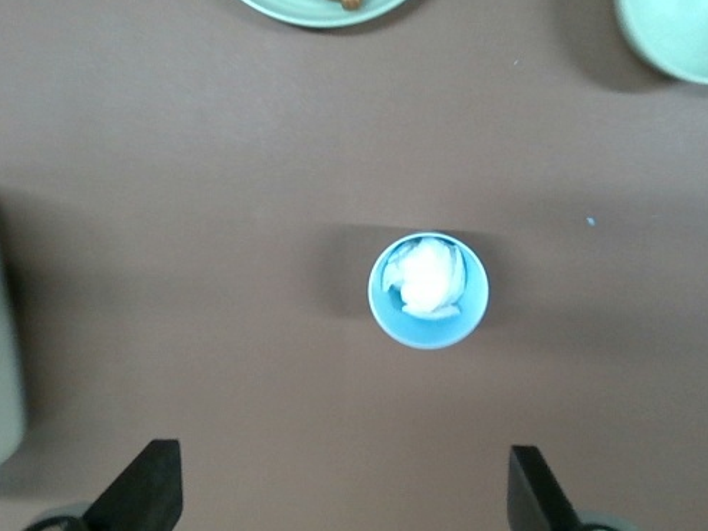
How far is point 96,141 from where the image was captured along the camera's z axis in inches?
17.33

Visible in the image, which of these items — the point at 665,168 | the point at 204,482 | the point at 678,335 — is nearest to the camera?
the point at 665,168

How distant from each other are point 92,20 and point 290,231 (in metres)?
0.214

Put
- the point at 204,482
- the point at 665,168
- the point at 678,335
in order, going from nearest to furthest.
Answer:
the point at 665,168, the point at 678,335, the point at 204,482

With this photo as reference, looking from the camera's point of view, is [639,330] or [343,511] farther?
[343,511]

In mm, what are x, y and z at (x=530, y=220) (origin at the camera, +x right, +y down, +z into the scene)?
(137, -35, 424)

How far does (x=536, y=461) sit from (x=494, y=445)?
355 mm

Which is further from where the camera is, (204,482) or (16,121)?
(204,482)

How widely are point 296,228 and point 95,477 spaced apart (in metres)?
0.294

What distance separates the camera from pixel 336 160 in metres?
0.428

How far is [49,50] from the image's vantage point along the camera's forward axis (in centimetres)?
42.8

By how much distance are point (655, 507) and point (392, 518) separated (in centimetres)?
22.8

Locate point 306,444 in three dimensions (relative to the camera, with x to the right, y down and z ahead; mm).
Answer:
(-40, 154, 481)

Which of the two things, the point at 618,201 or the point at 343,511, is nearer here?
the point at 618,201

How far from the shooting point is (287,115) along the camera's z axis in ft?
1.390

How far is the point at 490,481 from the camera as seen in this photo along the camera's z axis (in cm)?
47.4

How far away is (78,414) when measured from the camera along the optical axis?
493mm

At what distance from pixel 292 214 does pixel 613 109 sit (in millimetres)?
255

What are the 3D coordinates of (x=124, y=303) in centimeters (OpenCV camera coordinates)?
(-18.9, 3.1, 46.7)

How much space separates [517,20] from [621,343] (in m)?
0.263

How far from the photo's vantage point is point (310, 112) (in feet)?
1.383

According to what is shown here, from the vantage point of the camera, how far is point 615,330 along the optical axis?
437 millimetres

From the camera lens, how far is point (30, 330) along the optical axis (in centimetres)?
48.0
